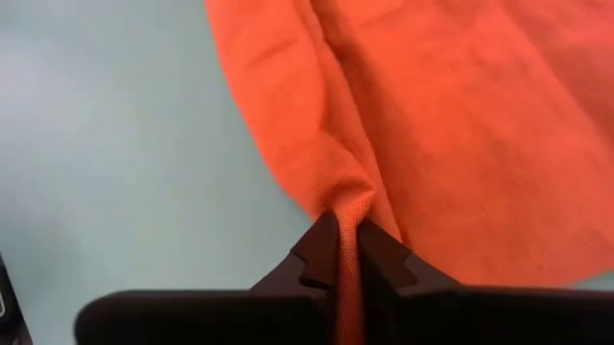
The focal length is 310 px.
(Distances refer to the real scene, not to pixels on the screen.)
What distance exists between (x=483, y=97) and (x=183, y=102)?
16.6 cm

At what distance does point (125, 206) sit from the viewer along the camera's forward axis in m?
0.193

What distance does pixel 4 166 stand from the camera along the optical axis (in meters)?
0.233

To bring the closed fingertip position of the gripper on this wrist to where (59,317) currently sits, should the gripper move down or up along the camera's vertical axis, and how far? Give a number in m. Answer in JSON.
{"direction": "down", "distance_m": 0.071}

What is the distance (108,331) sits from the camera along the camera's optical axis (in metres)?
0.036

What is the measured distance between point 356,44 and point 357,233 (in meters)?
0.114

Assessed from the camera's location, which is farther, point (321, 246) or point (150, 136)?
point (150, 136)

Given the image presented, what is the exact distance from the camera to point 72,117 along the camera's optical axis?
0.223 meters

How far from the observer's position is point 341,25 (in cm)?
16.6

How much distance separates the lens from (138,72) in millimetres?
210

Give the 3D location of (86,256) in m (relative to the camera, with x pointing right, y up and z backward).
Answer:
(-0.141, -0.052, -0.195)

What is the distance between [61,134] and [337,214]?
0.228 m

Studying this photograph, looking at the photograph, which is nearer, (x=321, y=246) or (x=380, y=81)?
(x=321, y=246)

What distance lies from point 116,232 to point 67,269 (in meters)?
0.045

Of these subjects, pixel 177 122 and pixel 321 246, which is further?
pixel 177 122

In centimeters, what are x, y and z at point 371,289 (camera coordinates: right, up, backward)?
(1.4, -2.6, -7.0)

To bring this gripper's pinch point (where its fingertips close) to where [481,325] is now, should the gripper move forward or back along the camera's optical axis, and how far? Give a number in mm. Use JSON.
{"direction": "back", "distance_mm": 74}

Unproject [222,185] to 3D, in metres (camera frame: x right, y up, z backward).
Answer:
(-0.048, -0.006, -0.171)

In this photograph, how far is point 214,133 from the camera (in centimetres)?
18.0

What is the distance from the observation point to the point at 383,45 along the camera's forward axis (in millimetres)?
161

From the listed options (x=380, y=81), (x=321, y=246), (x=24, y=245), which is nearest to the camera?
(x=321, y=246)

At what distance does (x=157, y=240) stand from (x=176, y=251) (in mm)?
16

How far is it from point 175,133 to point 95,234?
3.29 inches

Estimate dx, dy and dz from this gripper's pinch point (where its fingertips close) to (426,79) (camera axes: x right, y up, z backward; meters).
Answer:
(0.048, 0.065, -0.045)

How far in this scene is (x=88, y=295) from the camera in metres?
0.188

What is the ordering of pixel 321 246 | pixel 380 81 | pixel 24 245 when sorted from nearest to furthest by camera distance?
pixel 321 246 < pixel 380 81 < pixel 24 245

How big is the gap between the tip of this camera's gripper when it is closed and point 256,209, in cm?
6.4
